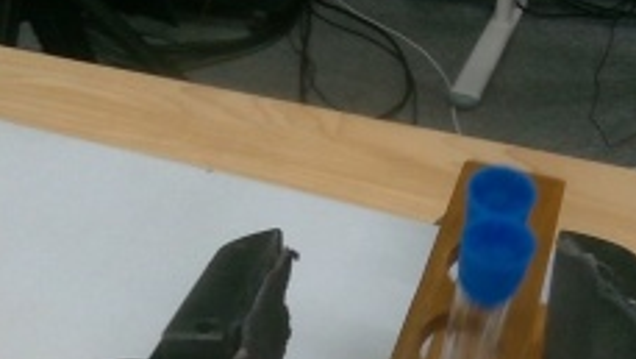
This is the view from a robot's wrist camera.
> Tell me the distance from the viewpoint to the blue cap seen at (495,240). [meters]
The blue cap seen at (495,240) sits about 0.135 metres away.
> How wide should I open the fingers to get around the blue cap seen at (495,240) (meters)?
Close to 0.014 metres.
